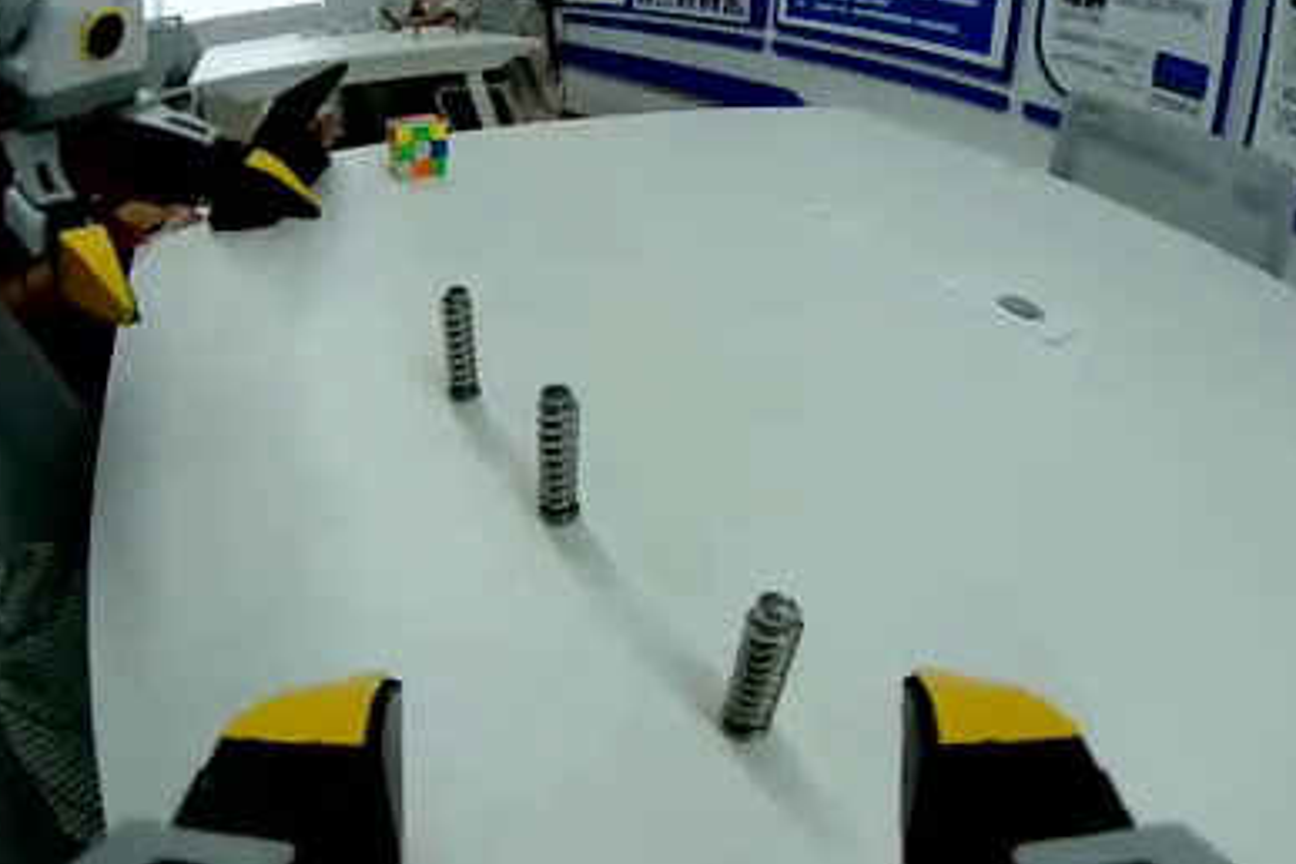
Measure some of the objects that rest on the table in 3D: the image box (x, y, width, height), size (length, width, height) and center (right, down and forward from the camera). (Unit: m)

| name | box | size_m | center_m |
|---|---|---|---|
| metal spring | [720, 593, 84, 147] | [0.014, 0.008, 0.058] | [0.031, 0.071, 0.191] |

